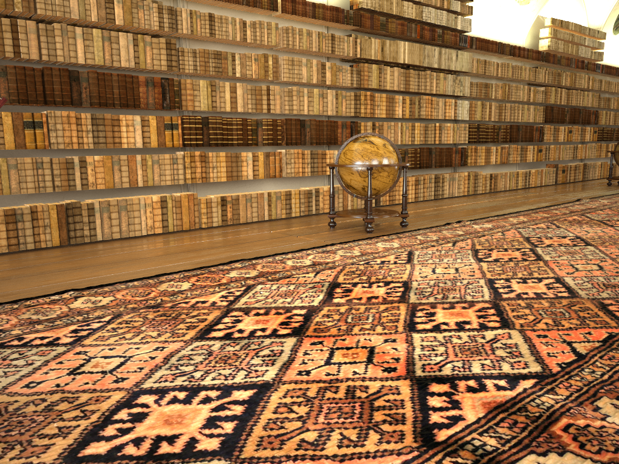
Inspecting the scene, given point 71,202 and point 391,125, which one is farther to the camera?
point 391,125

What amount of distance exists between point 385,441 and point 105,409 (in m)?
1.33

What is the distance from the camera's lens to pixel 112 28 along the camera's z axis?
25.4ft

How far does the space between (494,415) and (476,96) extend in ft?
40.2

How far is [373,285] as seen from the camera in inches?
187

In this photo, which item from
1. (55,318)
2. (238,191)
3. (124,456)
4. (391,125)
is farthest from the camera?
(391,125)

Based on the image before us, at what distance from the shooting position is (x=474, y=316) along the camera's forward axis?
3.85m

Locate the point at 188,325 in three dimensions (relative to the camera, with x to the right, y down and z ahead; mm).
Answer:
(-846, 584, 3760)

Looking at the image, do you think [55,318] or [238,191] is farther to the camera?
[238,191]

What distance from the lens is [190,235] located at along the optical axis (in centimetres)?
774

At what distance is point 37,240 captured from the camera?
6.72 metres

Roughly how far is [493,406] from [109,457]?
67.9 inches

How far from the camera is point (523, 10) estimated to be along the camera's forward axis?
48.8 ft

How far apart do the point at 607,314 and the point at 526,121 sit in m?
12.5

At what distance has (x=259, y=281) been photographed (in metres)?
4.95

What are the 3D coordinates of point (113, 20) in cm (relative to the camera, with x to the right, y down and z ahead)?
(-271, -308, 742)

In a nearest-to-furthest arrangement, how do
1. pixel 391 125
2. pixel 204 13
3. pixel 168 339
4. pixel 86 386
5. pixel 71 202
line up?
1. pixel 86 386
2. pixel 168 339
3. pixel 71 202
4. pixel 204 13
5. pixel 391 125

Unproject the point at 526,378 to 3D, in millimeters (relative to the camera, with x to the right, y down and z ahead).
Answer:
(1153, 721, 2844)

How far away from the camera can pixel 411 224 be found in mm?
8530

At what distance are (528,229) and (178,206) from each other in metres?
5.07

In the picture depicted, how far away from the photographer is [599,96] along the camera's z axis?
59.6ft

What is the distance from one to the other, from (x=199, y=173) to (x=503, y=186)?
8661 mm

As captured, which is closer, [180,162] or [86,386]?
[86,386]
